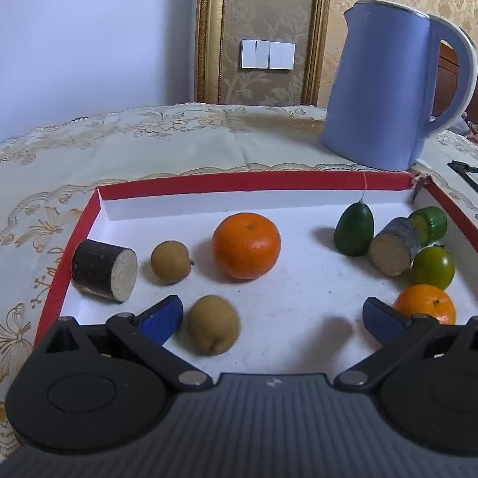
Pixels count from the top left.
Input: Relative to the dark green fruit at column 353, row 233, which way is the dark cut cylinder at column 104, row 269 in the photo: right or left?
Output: left
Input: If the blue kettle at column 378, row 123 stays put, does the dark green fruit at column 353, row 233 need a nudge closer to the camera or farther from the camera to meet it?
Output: farther
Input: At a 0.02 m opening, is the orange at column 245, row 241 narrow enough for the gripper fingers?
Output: No.
